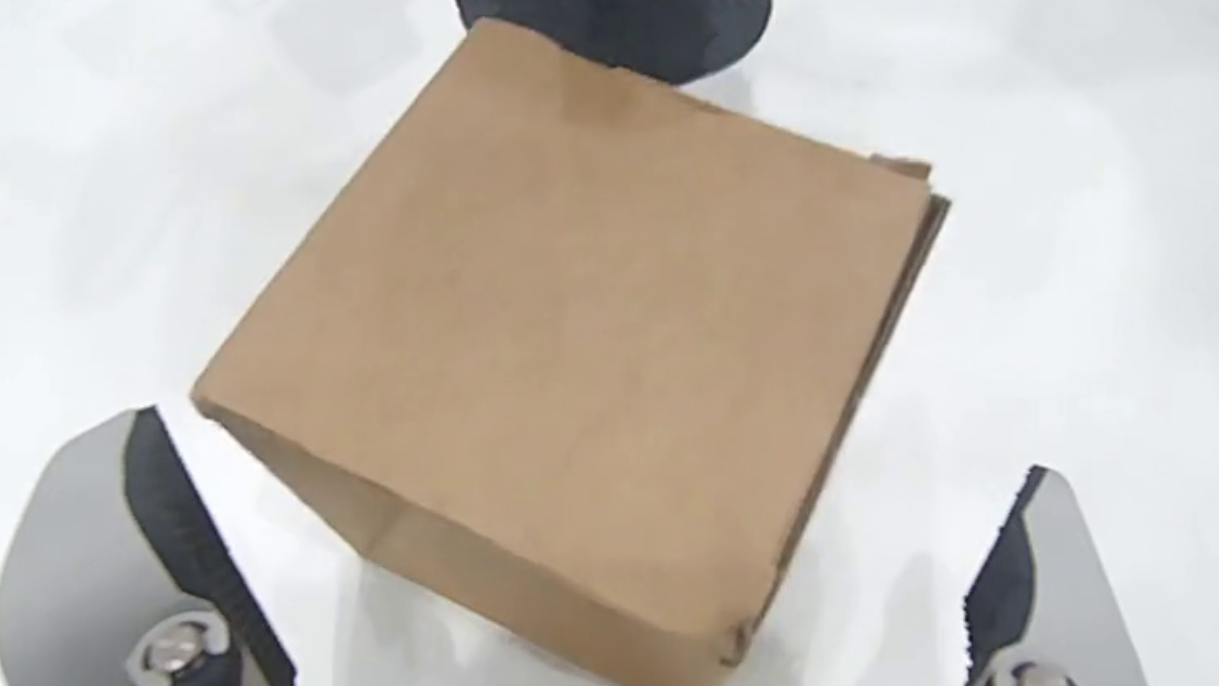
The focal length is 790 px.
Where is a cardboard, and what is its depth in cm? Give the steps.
Location: (563, 360)
Edges: (326, 212), (831, 455)
Apparent size = √((831 − 326)² + (455 − 212)²) = 560 px
Physical size ≈ 7.9 cm
Distance = focal length × physical size / apparent size = 790 × 7.9 / 560 = 11.1 cm
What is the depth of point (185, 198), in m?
0.218
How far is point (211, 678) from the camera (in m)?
0.077
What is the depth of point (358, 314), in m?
0.107
